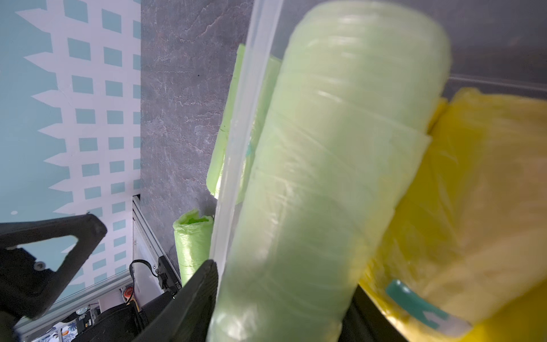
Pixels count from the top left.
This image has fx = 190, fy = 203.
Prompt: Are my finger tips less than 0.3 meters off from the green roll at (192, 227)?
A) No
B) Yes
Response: B

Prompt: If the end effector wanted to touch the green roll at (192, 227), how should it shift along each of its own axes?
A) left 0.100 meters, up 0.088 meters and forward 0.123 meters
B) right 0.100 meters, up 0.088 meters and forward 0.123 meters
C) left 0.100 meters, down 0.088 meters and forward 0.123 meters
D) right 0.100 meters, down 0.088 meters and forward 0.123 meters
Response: C

